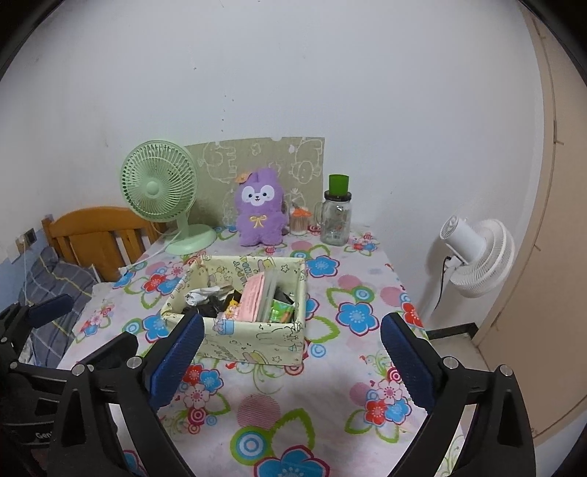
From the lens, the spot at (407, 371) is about 79 mm away.
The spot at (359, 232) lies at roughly 671 mm from the camera.
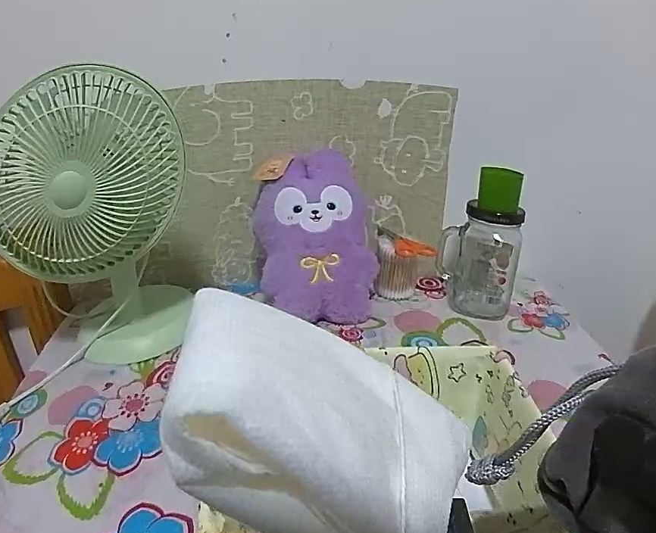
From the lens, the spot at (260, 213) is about 559 mm away.
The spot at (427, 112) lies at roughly 596 mm from the camera.
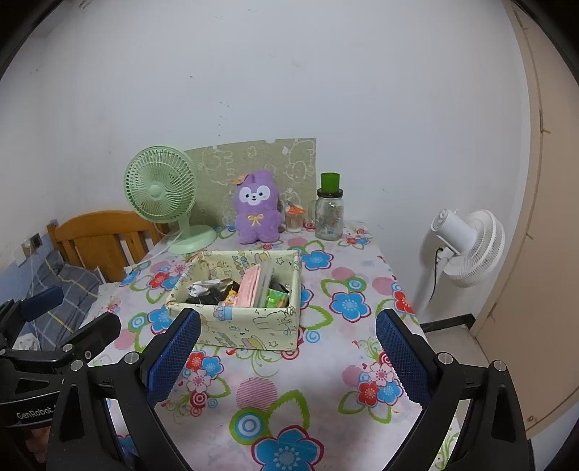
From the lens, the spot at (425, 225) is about 737 mm away.
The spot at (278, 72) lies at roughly 513 mm from the camera.
